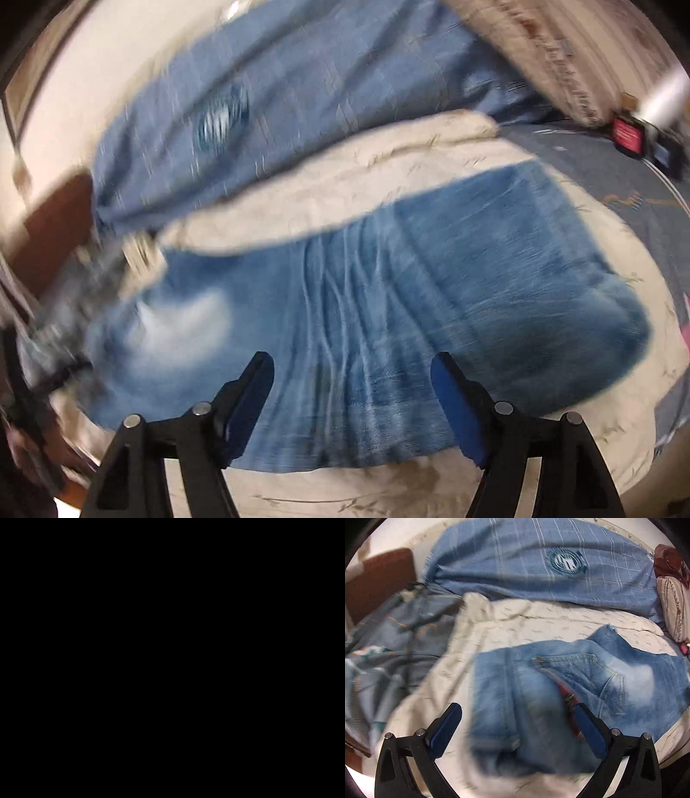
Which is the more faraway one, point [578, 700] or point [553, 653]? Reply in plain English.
The more distant is point [553, 653].

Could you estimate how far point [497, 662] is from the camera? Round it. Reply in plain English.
It's about 18 centimeters away.

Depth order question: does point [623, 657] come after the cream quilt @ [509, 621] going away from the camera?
No

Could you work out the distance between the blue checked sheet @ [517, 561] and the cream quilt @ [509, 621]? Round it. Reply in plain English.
approx 24 centimeters

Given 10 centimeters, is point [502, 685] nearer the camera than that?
No

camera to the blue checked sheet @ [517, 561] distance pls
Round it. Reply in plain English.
35 centimeters.

